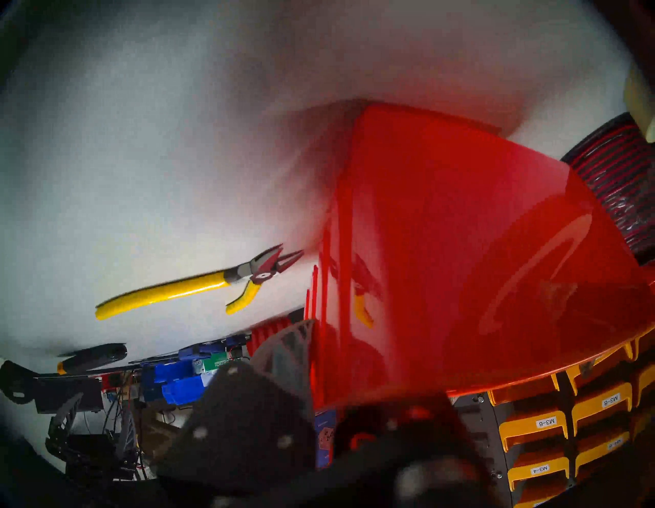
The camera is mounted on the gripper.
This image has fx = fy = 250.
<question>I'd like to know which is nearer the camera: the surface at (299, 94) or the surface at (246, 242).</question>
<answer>The surface at (299, 94)</answer>
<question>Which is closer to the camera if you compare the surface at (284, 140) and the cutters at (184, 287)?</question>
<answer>The surface at (284, 140)</answer>
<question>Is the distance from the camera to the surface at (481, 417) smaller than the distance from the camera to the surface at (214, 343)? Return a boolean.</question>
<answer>True</answer>
